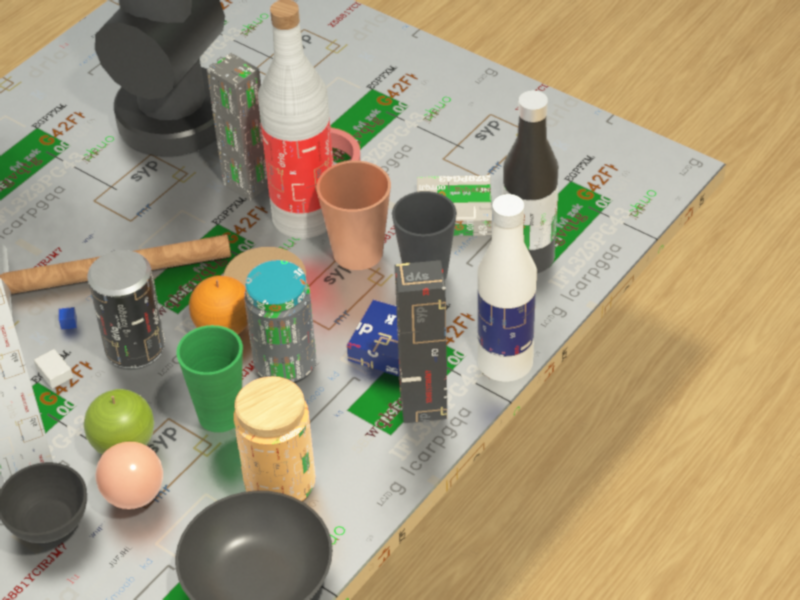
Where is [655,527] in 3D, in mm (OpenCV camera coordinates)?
(400, 357, 2716)

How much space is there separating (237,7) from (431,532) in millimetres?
902

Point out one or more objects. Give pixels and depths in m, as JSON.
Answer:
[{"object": "cup", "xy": [358, 226], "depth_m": 1.902}, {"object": "bowl", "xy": [254, 549], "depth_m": 1.702}]

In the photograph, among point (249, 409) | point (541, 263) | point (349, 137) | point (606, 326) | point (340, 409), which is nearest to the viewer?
point (249, 409)

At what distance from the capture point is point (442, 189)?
2014mm

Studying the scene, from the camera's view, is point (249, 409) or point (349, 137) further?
point (349, 137)

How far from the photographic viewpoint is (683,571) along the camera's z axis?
104.67 inches

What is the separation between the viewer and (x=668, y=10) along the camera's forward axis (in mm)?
3608

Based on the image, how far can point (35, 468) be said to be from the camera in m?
1.739

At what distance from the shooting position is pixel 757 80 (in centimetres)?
344.6

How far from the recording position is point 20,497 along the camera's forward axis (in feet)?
5.711

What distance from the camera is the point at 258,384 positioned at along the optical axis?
1.683 m

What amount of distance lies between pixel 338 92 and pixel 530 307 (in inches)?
20.74

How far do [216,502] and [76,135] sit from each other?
635 millimetres

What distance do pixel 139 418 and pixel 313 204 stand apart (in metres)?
0.353

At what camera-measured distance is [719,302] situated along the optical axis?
3039mm

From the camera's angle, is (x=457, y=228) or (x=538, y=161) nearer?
(x=538, y=161)

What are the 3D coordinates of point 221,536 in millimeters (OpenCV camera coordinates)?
(-175, 232, 1702)
